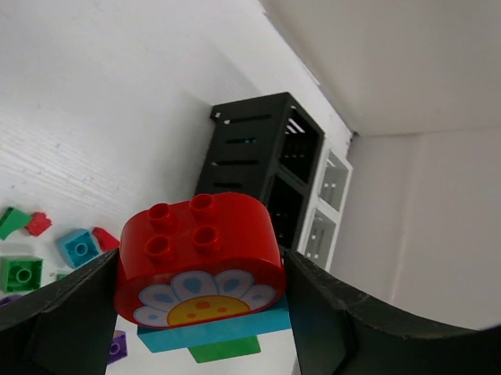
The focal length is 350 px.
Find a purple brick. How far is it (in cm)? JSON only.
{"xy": [118, 352], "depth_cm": 41.6}
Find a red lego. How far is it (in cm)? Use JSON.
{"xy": [200, 259], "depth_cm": 11.2}
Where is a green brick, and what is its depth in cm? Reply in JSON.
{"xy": [246, 345], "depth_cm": 16.0}
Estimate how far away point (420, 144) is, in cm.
80.4
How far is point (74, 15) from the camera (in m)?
0.36
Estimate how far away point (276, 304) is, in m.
0.14
